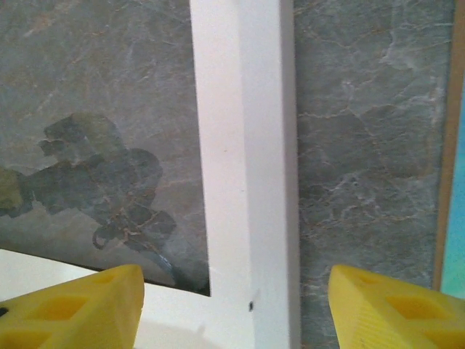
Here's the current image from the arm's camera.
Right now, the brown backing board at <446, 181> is 95mm from the gripper tips.
